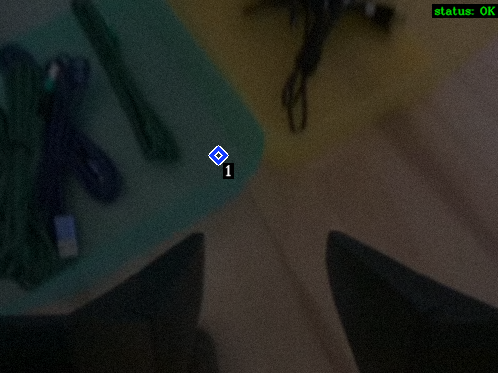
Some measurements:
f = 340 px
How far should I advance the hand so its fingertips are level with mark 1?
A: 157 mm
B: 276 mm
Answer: A
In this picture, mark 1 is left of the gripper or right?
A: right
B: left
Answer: B
